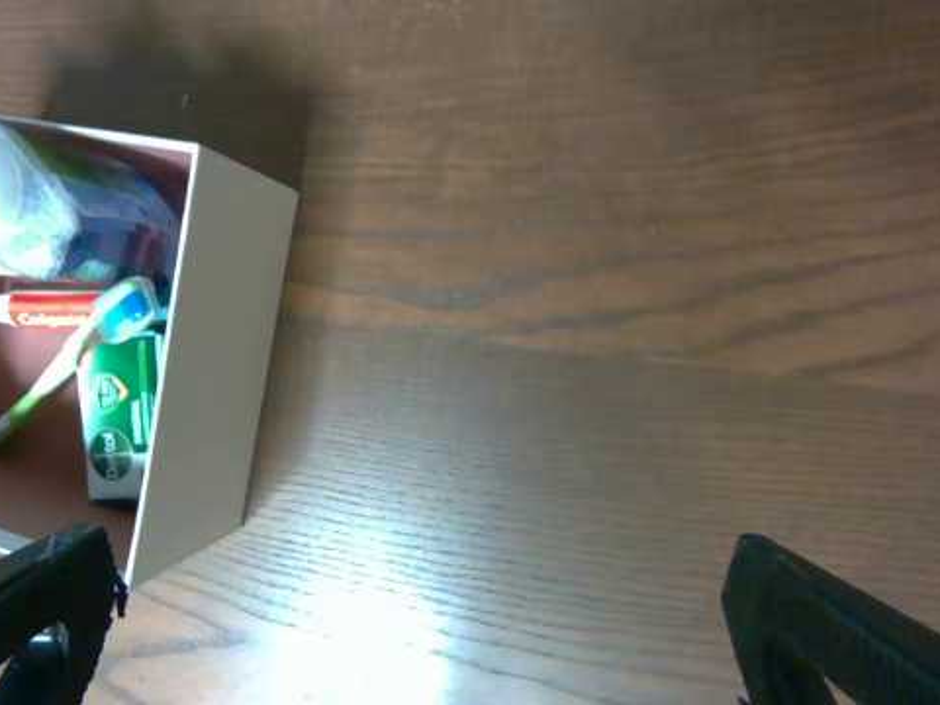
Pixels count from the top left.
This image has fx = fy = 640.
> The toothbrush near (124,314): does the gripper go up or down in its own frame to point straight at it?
down
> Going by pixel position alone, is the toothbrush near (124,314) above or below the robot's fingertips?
Above.
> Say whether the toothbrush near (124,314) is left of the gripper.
Yes.
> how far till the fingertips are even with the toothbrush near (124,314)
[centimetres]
21.7
